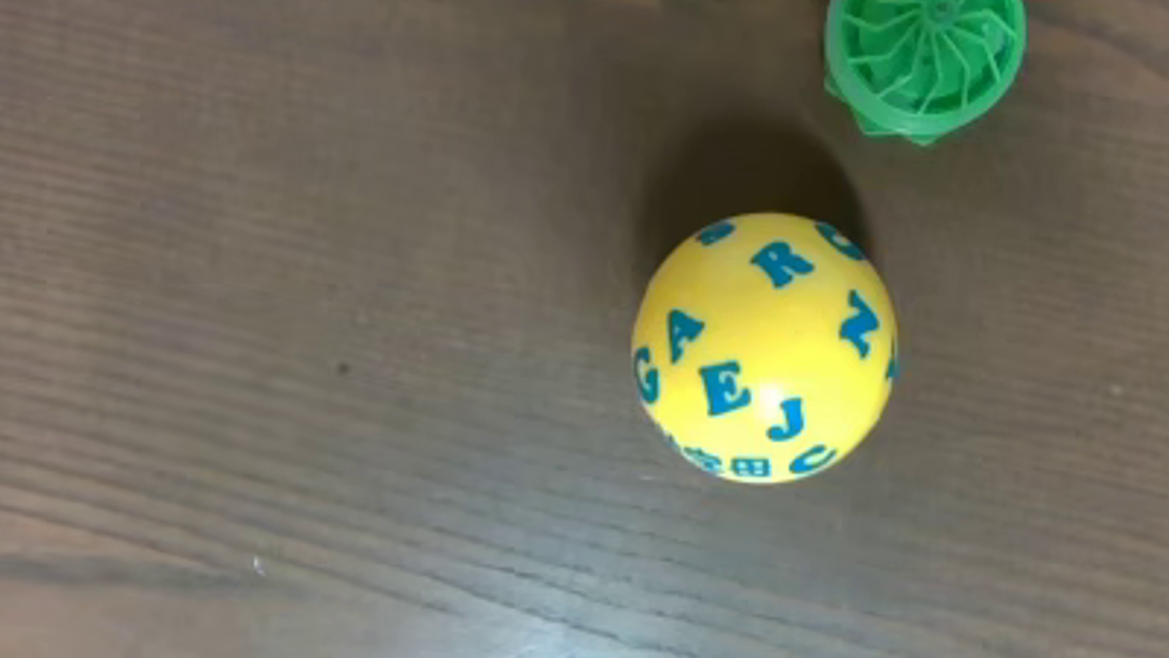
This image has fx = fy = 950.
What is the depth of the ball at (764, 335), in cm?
21.7
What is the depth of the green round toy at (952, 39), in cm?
24.7
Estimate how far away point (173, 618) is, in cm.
27.3
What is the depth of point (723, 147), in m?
0.268
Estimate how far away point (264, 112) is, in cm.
26.5
